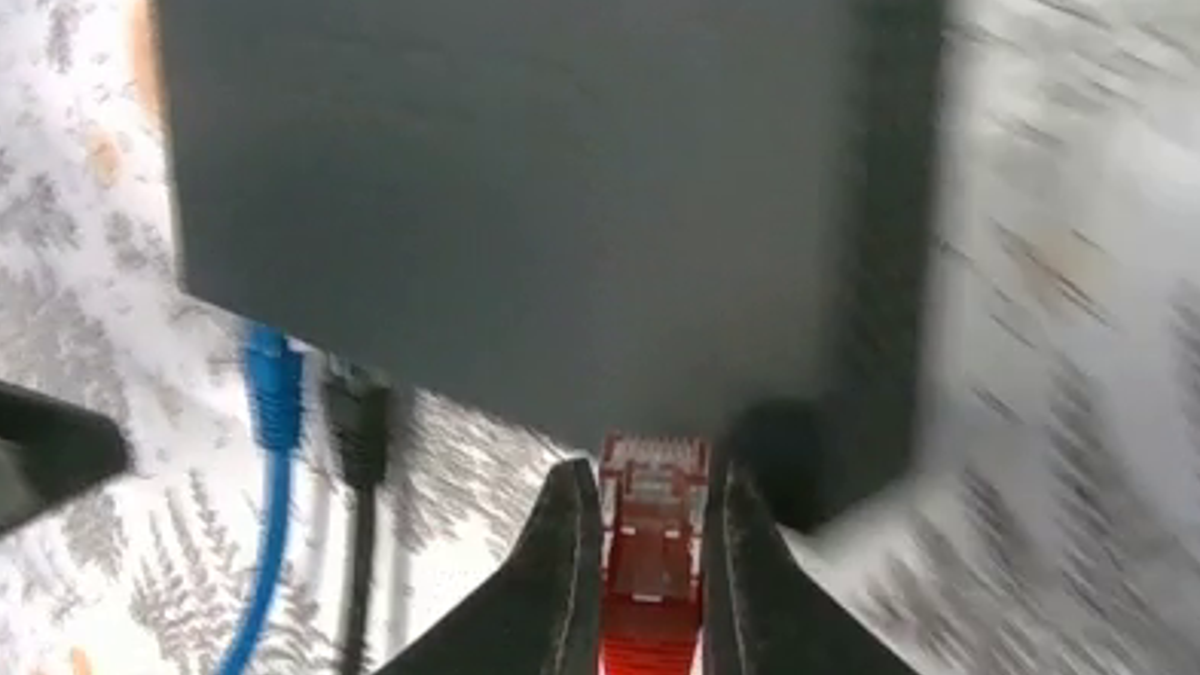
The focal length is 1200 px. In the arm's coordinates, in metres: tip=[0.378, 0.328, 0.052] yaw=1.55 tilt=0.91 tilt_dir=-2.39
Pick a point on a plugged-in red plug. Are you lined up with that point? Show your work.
Plugged-in red plug: at (648, 477)
Going straight down, the gripper lands at: (825, 425)
Offset right in the image ~ 0.007 m, ignoring height (the point only appears left of the landing spot because of the viewpoint)
Offset up in the image ~ 0.007 m, ignoring height (the point only appears below the landing spot because of the viewpoint)
Image right, in the arm's axes = (cos(yaw), sin(yaw)) = (cos(1.55), sin(1.55)) = (0.021, 1.000)
Image up, in the arm's axes = (-sin(yaw), cos(yaw)) = (-1.000, 0.021)
Move = offset right * image right + offset up * image up = 0.007 * (0.021, 1.000) + 0.007 * (-1.000, 0.021) = (-0.007, 0.007) m
New position = tip + move = (0.378, 0.328) + (-0.007, 0.007) = (0.371, 0.335) m
Distance to move = sqrt((-0.007)**2 + 0.007**2) = 0.010 m
Lined up (within 0.02 m)? 0.010 < 0.02, so yes
